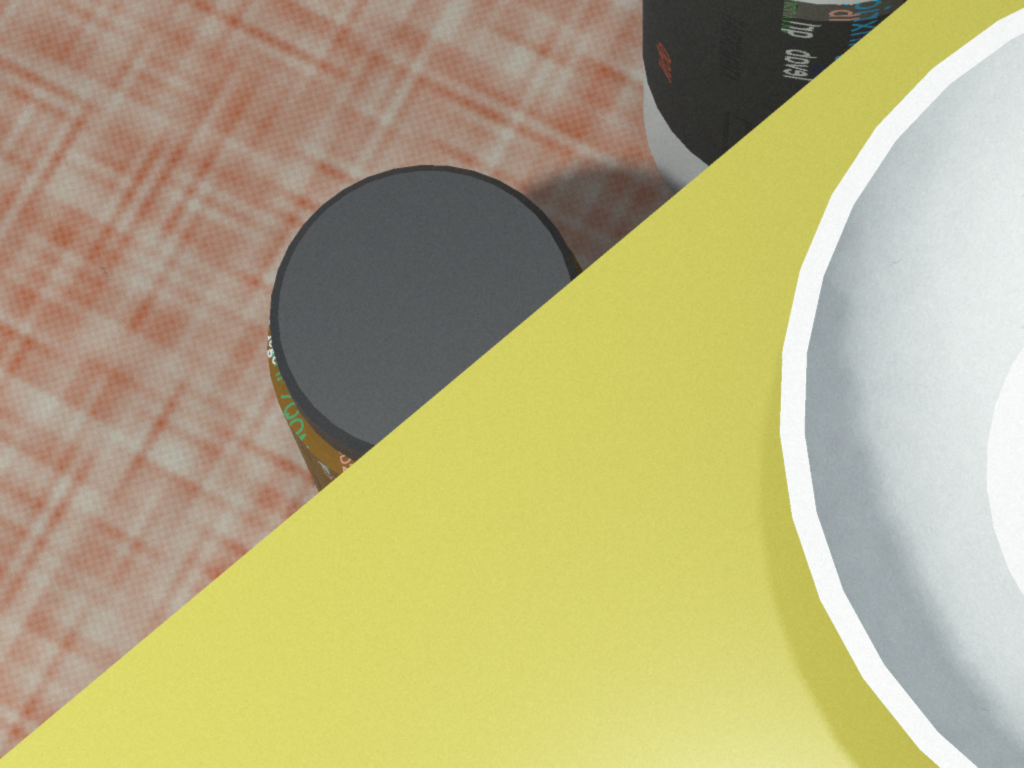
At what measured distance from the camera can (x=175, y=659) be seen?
1.298ft

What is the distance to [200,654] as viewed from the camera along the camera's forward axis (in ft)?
1.298

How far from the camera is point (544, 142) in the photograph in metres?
0.726

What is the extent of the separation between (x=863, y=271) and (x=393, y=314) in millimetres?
217

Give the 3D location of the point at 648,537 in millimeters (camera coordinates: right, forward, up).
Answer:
(19, 397, -21)

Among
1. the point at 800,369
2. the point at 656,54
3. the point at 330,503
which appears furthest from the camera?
the point at 656,54

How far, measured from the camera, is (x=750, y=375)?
403mm

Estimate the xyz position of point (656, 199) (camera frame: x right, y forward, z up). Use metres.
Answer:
(0.036, 0.721, 0.045)

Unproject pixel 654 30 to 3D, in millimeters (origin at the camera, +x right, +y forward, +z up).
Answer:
(31, 645, 78)

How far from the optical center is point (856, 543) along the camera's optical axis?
36.9 centimetres

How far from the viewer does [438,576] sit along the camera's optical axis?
1.303ft

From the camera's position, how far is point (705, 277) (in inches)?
16.03

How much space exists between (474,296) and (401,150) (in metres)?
0.151

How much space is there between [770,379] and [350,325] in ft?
0.634

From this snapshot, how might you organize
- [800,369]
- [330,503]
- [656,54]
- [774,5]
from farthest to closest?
[656,54], [774,5], [330,503], [800,369]

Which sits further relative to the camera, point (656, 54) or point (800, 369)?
point (656, 54)

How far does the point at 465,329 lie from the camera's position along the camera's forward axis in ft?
1.910

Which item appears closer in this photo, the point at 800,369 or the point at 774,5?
the point at 800,369

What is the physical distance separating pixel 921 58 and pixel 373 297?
193 millimetres

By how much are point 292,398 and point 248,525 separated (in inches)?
4.66

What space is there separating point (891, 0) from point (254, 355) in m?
0.208

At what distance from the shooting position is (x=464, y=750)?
0.390m
